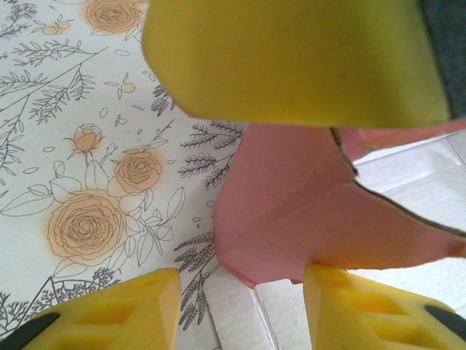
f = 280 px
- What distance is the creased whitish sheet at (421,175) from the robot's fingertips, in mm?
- 180 mm from the fingertips.
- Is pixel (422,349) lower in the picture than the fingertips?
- Yes.
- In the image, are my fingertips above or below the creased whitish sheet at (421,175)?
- The fingertips appear below the creased whitish sheet at (421,175) in the image.
